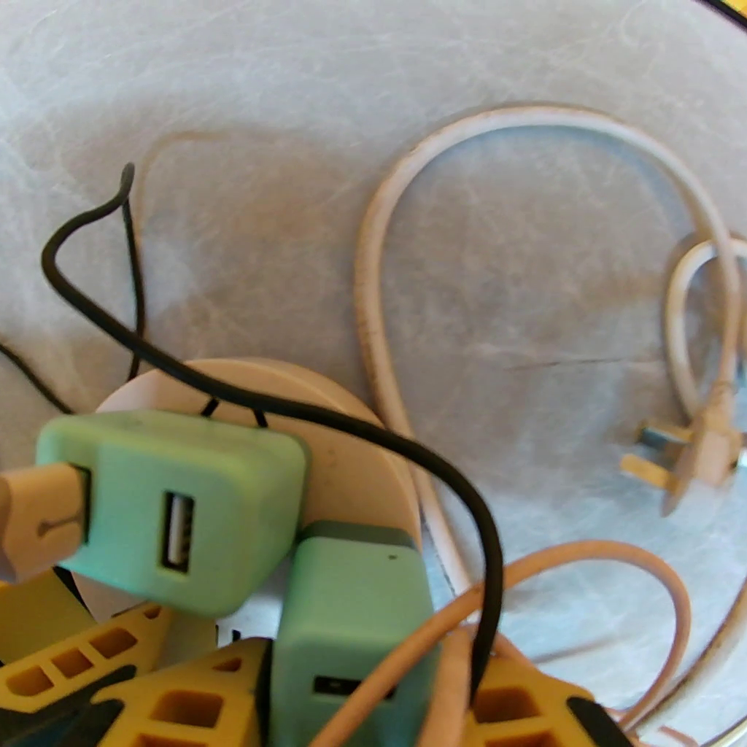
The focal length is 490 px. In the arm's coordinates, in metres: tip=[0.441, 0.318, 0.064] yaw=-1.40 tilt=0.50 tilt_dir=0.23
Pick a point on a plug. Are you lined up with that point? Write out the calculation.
Plug: at (357, 597)
Going straight down, the gripper lands at: (343, 644)
Error right in the image ≈ 0.002 m
Error up in the image ≈ 0.017 m
Image right, in the arm's axes = (cos(yaw), sin(yaw)) = (cos(-1.40), sin(-1.40)) = (0.170, -0.985)
Image up, in the arm's axes = (-sin(yaw), cos(yaw)) = (0.985, 0.170)
Move = error right × image right + error up × image up = 0.002 × (0.170, -0.985) + 0.017 × (0.985, 0.170) = (0.017, 0.001) m
Goal = tip + move = (0.441, 0.318) + (0.017, 0.001) = (0.458, 0.319) m
Length of the move = √(0.017² + 0.001²) = 0.017 m
Lined up (within 0.02 m)? 0.017 < 0.02, so yes
